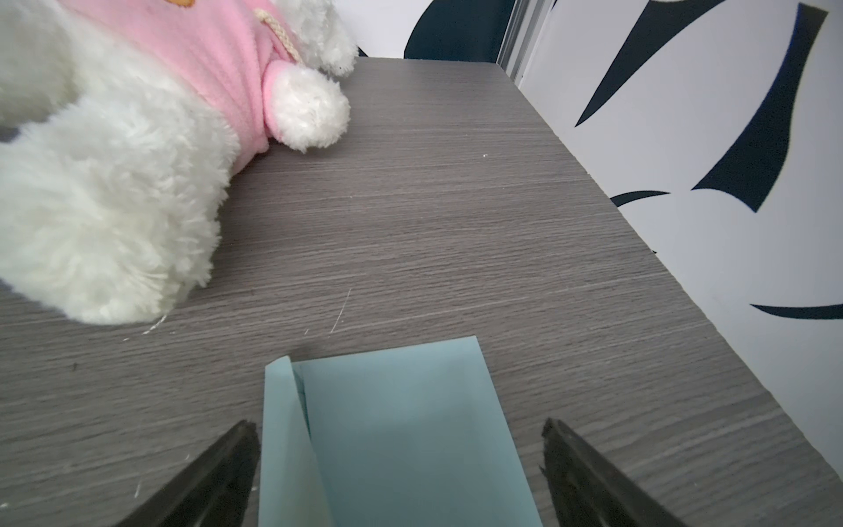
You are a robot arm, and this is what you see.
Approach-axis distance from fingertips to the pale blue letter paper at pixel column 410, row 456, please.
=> Around 0.017 m
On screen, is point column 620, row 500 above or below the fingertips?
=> Below
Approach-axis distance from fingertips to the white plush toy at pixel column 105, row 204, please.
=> Around 0.034 m
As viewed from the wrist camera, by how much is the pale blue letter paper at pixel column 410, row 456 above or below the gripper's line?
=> Down: 0.037 m
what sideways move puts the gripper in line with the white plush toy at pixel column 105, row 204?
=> Left: 0.103 m
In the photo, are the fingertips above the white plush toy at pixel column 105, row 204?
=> No
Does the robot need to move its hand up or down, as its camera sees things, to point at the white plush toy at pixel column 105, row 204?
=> Up
